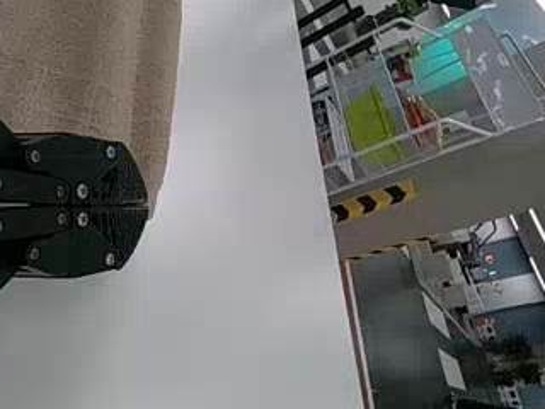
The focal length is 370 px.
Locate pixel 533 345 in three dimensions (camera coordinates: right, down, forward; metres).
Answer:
(8.143, 4.377, 11.455)

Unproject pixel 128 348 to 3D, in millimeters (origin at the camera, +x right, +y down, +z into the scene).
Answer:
(-86, 86, 219)

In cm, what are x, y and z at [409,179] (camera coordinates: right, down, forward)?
(84.9, -15.4, 229.0)

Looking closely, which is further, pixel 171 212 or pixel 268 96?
pixel 268 96

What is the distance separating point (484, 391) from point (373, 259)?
6.997 meters

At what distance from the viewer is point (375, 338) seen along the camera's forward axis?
130.28 inches

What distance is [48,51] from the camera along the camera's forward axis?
0.228m

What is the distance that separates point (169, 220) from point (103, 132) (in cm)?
8.2

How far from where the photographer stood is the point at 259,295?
0.364 m

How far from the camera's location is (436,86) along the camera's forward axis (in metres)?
2.491

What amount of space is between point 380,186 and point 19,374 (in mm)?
2348

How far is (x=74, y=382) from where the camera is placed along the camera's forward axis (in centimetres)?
18.7

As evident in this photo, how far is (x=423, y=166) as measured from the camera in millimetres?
2270

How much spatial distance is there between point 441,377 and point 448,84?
178.35 inches

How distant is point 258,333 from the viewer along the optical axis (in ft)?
1.114

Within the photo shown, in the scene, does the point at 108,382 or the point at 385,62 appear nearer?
the point at 108,382

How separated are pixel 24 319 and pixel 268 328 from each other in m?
0.224

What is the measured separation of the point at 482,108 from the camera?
2225mm

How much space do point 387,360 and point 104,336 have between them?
364.5 cm

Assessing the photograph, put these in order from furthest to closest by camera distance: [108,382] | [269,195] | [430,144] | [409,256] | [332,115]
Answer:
[409,256], [332,115], [430,144], [269,195], [108,382]

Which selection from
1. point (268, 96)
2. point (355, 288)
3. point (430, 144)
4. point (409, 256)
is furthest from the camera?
point (409, 256)

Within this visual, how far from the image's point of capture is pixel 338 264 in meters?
0.583
